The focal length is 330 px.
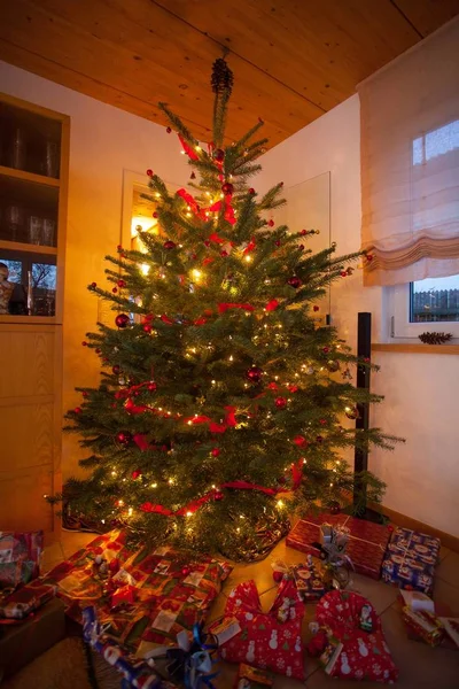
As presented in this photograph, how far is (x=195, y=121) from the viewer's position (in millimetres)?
2180

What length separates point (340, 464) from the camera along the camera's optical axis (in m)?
1.44

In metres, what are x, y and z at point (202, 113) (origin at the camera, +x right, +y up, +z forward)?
(-0.17, 1.46, 2.10)

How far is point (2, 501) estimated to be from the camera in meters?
1.42

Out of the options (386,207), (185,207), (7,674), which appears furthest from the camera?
(386,207)

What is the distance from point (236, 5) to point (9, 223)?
1372mm

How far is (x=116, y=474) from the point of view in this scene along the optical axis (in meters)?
1.32

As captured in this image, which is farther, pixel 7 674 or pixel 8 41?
pixel 8 41

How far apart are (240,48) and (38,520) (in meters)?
2.42

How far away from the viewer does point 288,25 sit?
1507 millimetres

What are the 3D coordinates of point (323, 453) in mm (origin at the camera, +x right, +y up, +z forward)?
(356, -413, 1271)

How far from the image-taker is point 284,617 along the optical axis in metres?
1.02

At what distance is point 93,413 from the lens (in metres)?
1.33

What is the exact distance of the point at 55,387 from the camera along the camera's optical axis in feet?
5.01

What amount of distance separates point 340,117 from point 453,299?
1277mm

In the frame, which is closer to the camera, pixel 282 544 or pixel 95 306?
pixel 282 544

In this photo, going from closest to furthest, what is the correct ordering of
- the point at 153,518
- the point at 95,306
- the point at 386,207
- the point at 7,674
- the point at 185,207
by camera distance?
the point at 7,674, the point at 153,518, the point at 185,207, the point at 386,207, the point at 95,306

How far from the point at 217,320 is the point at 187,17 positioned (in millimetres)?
1452

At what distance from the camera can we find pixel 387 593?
49.5 inches

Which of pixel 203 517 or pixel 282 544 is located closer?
pixel 203 517

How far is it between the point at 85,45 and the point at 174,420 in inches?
73.3

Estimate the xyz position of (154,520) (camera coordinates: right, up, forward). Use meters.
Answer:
(-0.27, -0.62, 1.18)

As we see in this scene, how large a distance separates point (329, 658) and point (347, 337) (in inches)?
56.2
